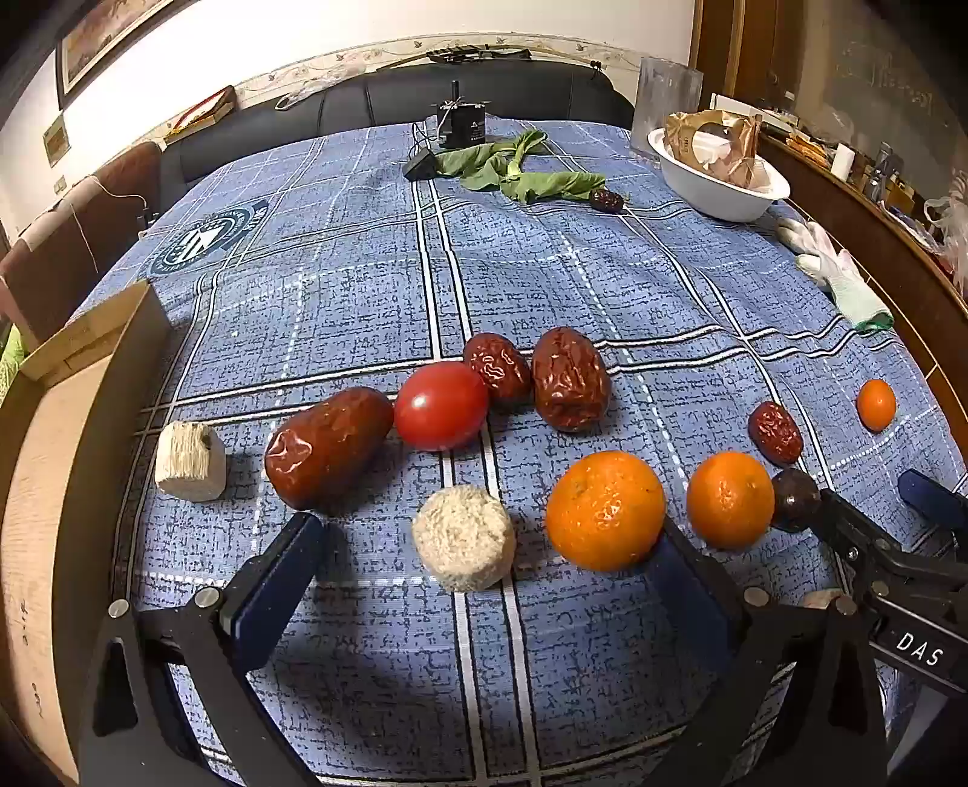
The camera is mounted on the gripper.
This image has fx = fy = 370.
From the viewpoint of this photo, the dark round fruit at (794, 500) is four inches away.
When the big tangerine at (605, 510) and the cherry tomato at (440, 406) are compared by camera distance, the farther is the cherry tomato.
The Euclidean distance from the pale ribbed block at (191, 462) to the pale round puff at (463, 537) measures four inches.
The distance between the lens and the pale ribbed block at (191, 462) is four inches.
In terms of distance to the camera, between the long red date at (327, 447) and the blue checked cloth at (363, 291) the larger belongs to the blue checked cloth.
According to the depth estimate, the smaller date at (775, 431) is five inches from the camera.
